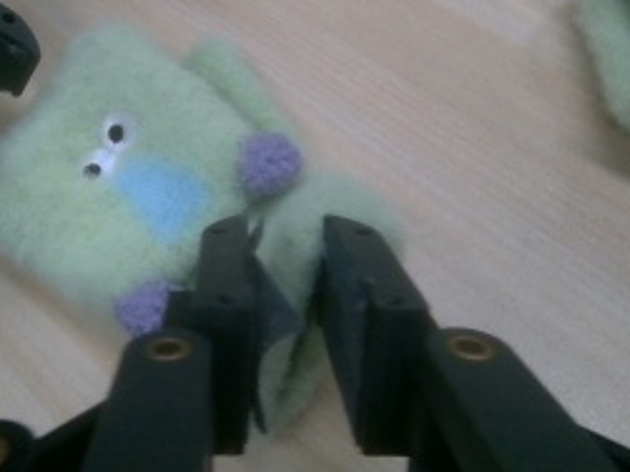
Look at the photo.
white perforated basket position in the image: white perforated basket not found
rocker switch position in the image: rocker switch not found
